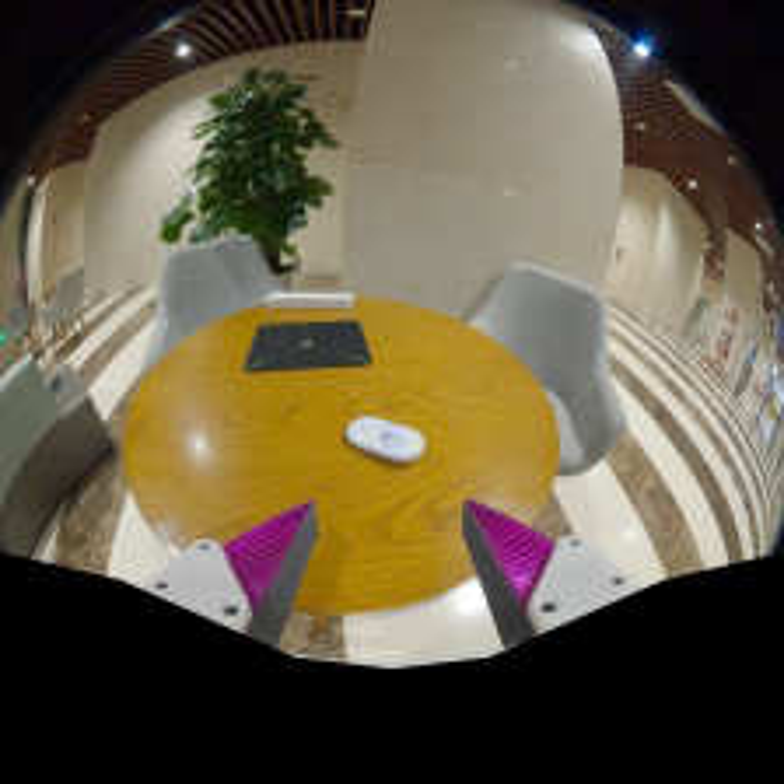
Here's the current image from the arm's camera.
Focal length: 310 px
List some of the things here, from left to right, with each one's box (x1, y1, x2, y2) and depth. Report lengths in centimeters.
grey chair: [144, 234, 280, 371]; 112.6 cm
black mouse pad: [245, 322, 371, 371]; 62.4 cm
white rectangular box: [266, 290, 354, 308]; 76.5 cm
grey chair: [469, 262, 626, 476]; 114.1 cm

